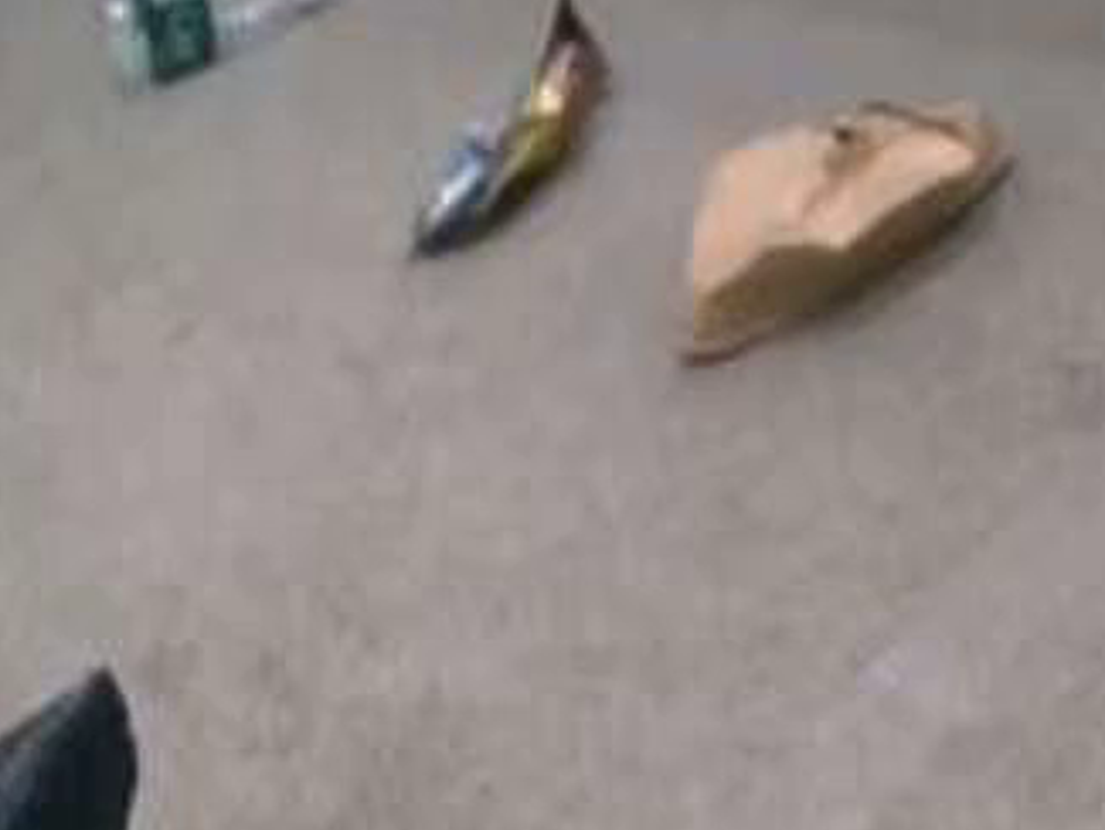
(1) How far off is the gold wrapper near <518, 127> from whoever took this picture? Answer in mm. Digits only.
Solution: 939
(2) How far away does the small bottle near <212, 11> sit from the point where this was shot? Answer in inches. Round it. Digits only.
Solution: 49
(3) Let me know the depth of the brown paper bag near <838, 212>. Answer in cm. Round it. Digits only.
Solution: 80
